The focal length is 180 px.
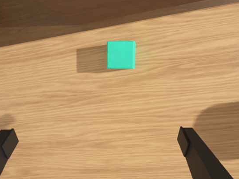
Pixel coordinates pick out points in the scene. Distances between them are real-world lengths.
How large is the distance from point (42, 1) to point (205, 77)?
71.7 centimetres

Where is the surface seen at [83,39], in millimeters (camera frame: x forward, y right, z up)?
(261, -51, 70)

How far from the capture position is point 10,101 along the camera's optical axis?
0.290 meters

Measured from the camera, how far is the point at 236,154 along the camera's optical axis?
0.827ft

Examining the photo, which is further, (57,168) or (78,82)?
(57,168)

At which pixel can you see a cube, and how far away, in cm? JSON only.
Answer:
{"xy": [120, 54], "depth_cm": 22.3}

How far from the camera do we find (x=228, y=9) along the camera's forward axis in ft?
0.757

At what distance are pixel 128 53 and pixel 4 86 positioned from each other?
0.208 m

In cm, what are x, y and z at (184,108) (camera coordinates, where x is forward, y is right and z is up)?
(25.4, 8.8, -2.6)

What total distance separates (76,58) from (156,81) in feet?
0.387

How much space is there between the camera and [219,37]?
236mm

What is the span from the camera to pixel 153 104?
25.9cm

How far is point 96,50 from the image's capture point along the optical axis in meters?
0.260

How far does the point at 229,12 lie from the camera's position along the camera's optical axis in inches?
9.10

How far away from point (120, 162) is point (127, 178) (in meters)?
0.027

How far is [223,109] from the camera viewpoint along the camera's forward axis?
9.72 inches
